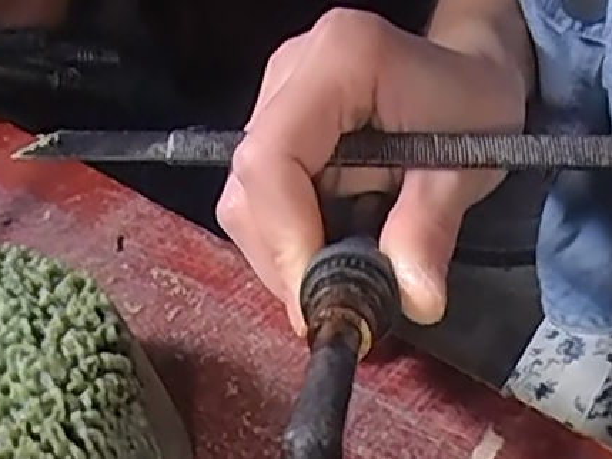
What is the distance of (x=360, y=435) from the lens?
186 millimetres

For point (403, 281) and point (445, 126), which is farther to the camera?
point (445, 126)

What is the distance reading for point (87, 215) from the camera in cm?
27.3

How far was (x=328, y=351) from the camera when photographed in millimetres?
143

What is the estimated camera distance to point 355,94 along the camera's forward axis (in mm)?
197

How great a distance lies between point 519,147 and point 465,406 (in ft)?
0.21

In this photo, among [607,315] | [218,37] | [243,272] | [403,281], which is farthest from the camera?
[218,37]

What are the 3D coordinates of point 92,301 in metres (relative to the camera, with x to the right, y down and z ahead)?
(-0.045, 0.015, 0.171)

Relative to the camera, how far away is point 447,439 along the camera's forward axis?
0.599ft

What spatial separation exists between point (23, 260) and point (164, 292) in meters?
0.06

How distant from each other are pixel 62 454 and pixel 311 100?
0.320 feet

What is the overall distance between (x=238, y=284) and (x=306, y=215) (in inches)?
2.07

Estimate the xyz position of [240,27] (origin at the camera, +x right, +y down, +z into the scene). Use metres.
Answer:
(-0.141, -0.433, 1.722)

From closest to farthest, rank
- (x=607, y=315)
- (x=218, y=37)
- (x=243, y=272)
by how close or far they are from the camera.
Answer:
(x=243, y=272)
(x=607, y=315)
(x=218, y=37)

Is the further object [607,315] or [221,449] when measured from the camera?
[607,315]

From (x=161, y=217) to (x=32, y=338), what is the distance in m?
0.11

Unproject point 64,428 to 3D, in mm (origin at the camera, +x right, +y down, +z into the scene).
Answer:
(-43, 35, 143)

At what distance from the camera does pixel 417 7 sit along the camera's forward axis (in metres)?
1.78

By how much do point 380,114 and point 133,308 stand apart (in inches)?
3.58

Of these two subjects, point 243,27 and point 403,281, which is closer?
point 403,281

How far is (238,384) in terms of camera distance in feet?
0.67

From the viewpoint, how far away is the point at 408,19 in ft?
5.69

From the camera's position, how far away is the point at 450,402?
191mm
